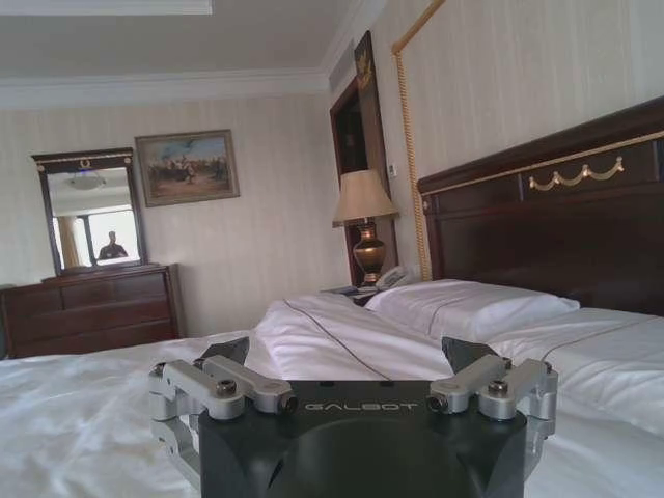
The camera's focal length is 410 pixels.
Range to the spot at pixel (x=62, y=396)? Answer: about 110 centimeters
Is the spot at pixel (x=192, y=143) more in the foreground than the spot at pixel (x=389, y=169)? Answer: no
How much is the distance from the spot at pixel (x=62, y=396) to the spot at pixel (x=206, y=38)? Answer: about 273 centimeters
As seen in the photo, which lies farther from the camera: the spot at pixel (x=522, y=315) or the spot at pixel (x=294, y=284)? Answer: the spot at pixel (x=294, y=284)
